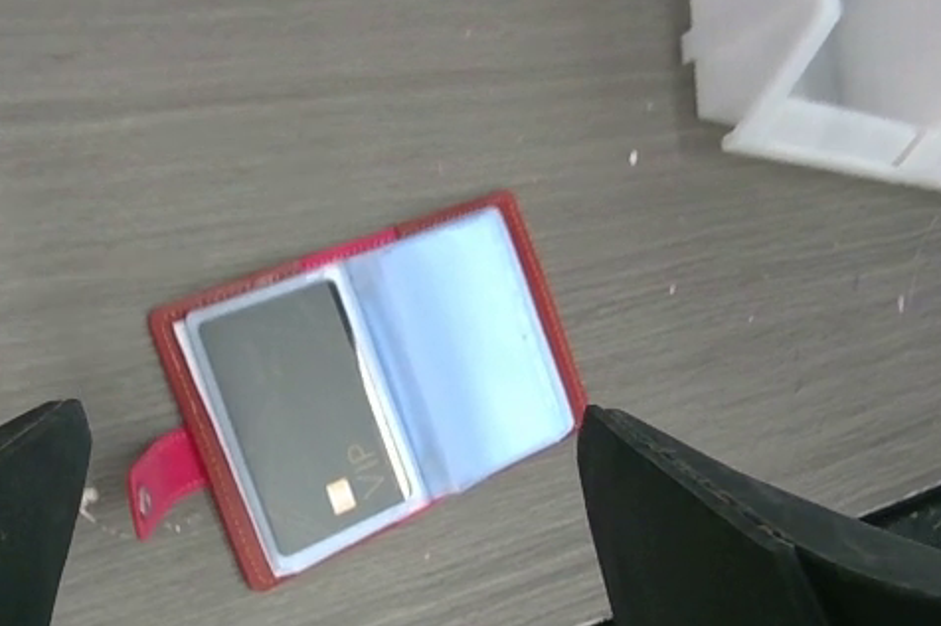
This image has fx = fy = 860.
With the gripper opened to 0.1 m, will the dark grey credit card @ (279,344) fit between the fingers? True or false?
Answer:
true
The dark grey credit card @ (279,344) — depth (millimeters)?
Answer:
301 mm
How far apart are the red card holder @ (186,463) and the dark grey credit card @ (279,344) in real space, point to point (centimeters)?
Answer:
5.2 cm
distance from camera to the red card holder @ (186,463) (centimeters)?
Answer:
28.8 cm
